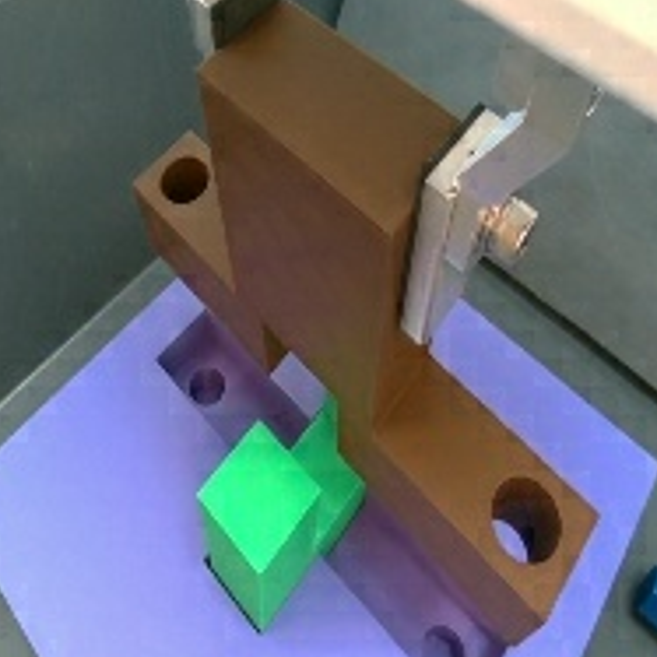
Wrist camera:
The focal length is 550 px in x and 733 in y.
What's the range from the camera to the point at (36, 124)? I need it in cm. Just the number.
28.6
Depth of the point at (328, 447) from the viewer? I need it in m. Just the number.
0.241
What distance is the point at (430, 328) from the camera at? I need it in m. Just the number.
0.130
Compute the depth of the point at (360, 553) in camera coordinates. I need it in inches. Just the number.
10.0
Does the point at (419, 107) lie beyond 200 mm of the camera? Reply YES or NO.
NO.
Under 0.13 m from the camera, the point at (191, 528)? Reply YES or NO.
NO.
